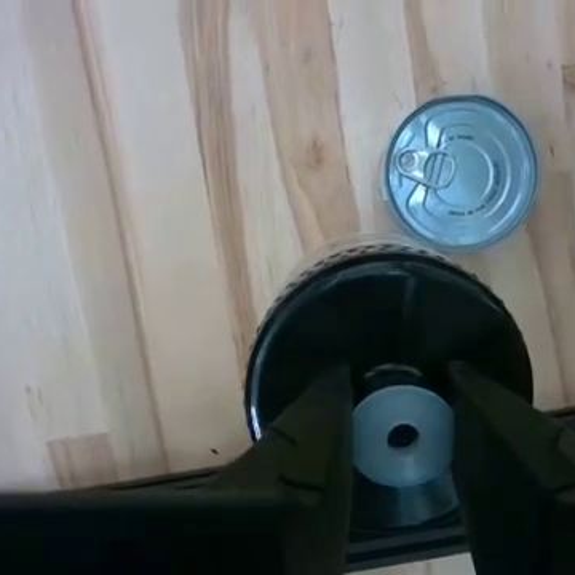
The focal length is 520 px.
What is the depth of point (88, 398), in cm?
31.7
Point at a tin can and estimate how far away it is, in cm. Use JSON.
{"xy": [460, 173], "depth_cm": 28.2}
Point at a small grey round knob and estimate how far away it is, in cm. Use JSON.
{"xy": [396, 456], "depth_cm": 9.4}
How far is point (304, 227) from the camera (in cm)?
31.1
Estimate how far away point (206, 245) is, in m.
0.309
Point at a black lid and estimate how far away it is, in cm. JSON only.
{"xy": [388, 312], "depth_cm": 11.4}
